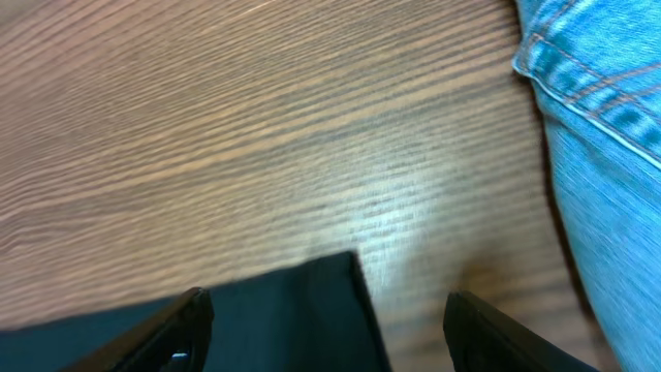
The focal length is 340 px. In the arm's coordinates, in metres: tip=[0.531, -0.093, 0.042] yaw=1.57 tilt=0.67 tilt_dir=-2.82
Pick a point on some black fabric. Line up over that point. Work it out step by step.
Black fabric: pixel (294, 321)
Going straight down, the gripper lands at: (355, 289)
Error right in the picture ≈ -0.027 m
Error up in the picture ≈ -0.014 m
Picture right, in the arm's axes = (cos(yaw), sin(yaw)) = (cos(1.57), sin(1.57)) = (0.001, 1.000)
Picture up, in the arm's axes = (-sin(yaw), cos(yaw)) = (-1.000, 0.001)
Move = error right × picture right + error up × picture up = -0.027 × (0.001, 1.000) + (-0.014) × (-1.000, 0.001) = (0.014, -0.027) m
New position = tip + move = (0.531, -0.093) + (0.014, -0.027) = (0.545, -0.120) m
Distance to move = √(0.014² + (-0.027)²) = 0.030 m
Already lined up (within 0.02 m)? 0.030 ≥ 0.02, so no
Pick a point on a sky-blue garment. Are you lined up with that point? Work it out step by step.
Sky-blue garment: pixel (589, 56)
Going straight down, the gripper lands at: (355, 289)
Error right in the picture ≈ 0.081 m
Error up in the picture ≈ 0.077 m
Picture right, in the arm's axes = (cos(yaw), sin(yaw)) = (cos(1.57), sin(1.57)) = (0.001, 1.000)
Picture up, in the arm's axes = (-sin(yaw), cos(yaw)) = (-1.000, 0.001)
Move = error right × picture right + error up × picture up = 0.081 × (0.001, 1.000) + 0.077 × (-1.000, 0.001) = (-0.077, 0.081) m
New position = tip + move = (0.531, -0.093) + (-0.077, 0.081) = (0.454, -0.012) m
Distance to move = √((-0.077)² + 0.081²) = 0.112 m
Lined up (within 0.02 m)? 0.112 ≥ 0.02, so no
